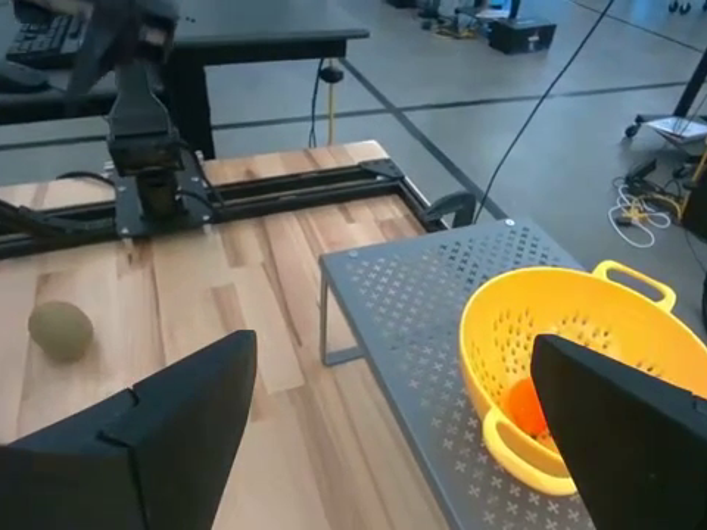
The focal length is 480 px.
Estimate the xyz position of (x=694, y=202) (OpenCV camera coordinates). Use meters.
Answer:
(1.638, -0.301, 2.249)

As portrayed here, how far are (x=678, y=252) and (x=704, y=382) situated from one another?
7.655 feet

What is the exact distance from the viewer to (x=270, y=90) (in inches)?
131.83

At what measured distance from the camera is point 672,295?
31.2 centimetres

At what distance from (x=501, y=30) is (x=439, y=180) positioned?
259.9cm

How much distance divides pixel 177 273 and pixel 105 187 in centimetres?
24.2

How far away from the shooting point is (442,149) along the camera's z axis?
9.343 ft

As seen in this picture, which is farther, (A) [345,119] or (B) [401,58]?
(B) [401,58]

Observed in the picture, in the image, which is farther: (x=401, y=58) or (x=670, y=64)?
(x=670, y=64)

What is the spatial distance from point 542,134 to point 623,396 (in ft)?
11.000

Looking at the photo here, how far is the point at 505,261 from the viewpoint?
1.464 feet

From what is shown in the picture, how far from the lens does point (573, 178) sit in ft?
8.733

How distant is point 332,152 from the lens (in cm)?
89.7

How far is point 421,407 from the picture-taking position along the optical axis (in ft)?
1.057

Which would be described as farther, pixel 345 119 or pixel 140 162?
pixel 345 119

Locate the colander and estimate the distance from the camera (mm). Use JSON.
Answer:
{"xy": [628, 336], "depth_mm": 320}

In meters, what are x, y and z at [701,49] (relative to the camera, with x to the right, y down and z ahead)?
(3.483, -2.157, 4.688)

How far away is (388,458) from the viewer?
452mm
